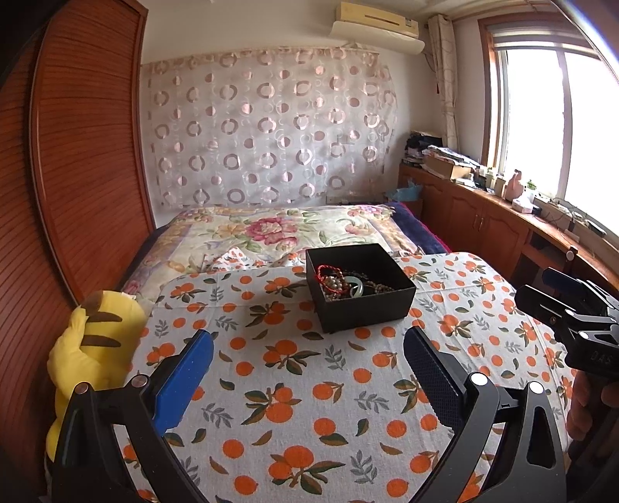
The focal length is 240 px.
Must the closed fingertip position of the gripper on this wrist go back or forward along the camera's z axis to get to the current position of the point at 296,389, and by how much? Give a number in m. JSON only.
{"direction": "forward", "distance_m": 0.101}

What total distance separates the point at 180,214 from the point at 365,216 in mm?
1141

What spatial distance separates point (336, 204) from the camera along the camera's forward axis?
7.358 ft

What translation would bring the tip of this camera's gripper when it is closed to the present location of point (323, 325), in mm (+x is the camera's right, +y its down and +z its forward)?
(19, 44, 168)

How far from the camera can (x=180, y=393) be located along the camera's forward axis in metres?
0.07

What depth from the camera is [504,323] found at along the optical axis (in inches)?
11.37

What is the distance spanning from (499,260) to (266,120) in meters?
2.04

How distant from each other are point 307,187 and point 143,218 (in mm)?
1470

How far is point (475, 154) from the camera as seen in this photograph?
1.53m

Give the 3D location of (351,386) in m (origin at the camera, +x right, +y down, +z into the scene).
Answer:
(0.047, 0.135, 0.234)

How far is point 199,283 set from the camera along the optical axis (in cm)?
38.8

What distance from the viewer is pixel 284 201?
2157mm

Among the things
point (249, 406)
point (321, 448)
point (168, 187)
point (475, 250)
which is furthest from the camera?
point (168, 187)

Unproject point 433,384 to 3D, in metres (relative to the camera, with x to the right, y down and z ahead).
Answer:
(0.048, 0.047, 0.074)

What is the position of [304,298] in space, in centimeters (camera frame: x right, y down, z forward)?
(-0.7, 5.3, 36.1)

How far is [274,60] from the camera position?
1.45 m

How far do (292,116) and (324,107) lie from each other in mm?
290

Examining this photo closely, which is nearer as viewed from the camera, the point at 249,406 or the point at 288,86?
the point at 249,406

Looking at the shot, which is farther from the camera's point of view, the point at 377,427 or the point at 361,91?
the point at 361,91

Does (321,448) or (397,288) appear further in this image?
(397,288)

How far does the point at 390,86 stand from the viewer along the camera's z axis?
1674 millimetres

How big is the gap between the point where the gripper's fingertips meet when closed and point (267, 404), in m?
0.15

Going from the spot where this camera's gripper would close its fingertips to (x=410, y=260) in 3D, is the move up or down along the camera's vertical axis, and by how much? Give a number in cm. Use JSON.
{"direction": "up", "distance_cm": 4.1}

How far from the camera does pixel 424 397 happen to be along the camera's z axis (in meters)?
0.21

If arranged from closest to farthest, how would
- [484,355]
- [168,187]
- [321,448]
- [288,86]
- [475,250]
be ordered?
1. [321,448]
2. [484,355]
3. [475,250]
4. [288,86]
5. [168,187]

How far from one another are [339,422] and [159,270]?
81.4 centimetres
